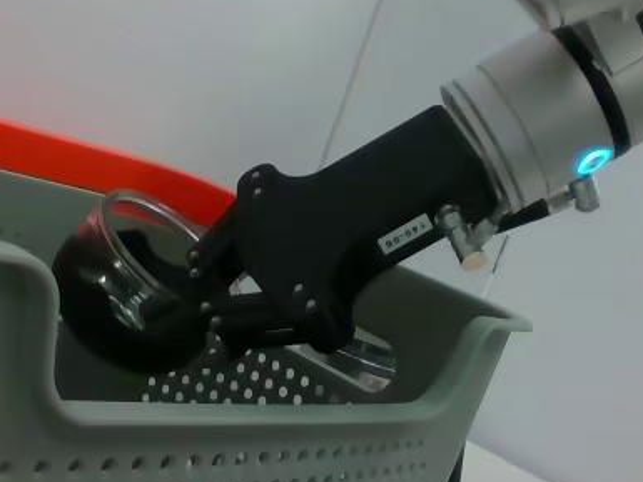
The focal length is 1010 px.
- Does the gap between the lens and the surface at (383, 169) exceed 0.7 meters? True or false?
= False
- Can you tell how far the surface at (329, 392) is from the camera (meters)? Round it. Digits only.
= 0.51
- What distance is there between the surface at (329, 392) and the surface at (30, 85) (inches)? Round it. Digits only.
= 9
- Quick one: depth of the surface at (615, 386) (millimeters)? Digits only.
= 961
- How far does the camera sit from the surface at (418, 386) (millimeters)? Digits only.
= 468
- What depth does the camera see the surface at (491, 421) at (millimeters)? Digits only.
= 1021
